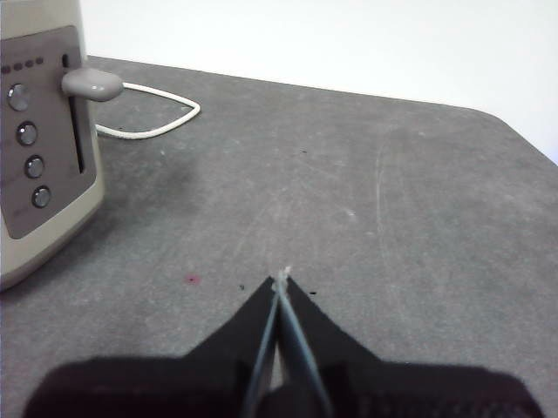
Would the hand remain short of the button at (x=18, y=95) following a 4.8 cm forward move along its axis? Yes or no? Yes
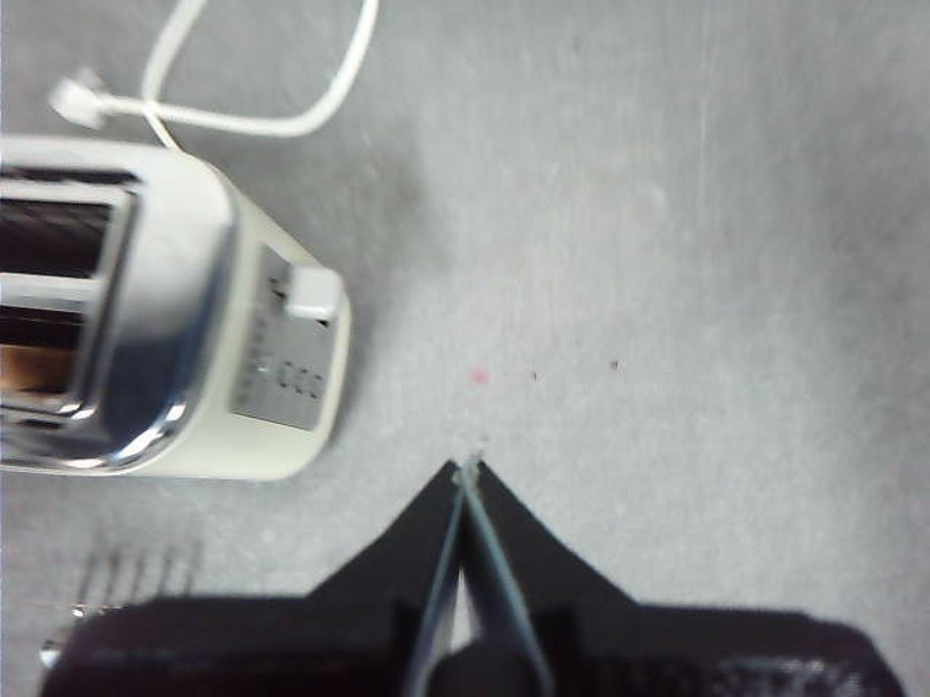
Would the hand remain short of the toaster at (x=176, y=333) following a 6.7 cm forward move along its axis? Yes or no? Yes
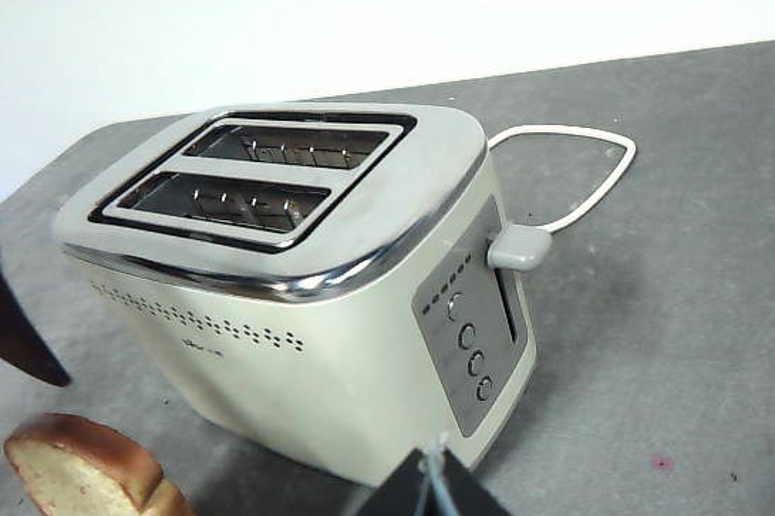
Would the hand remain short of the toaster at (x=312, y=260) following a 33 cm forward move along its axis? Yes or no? No
